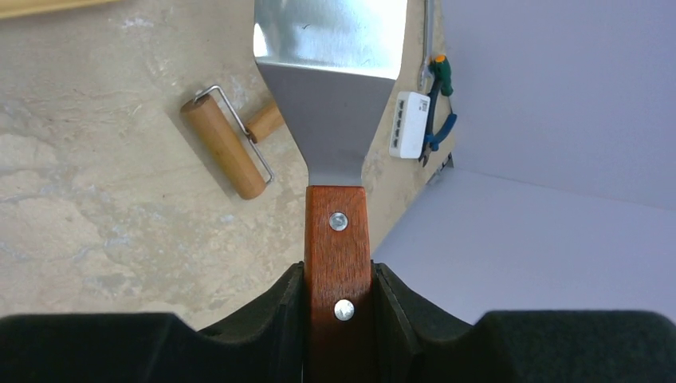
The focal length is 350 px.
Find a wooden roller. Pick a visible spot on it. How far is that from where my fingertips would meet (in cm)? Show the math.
Where the fingertips would meet: pixel (340, 257), depth ≈ 14.8 cm
Wooden roller: pixel (202, 113), depth ≈ 28.7 cm
Ahead = object depth - fingertip depth = 28.7 - 14.8 = 13.9 cm
Right of the fingertips ≈ -11.6 cm
Down from the fingertips ≈ -9.5 cm
Distance = √(ahead² + right² + down²) = √(13.9² + (-11.6)² + (-9.5)²) = 20.4 cm
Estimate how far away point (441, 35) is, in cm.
60.2
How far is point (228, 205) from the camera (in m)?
0.36
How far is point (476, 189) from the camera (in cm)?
72.4
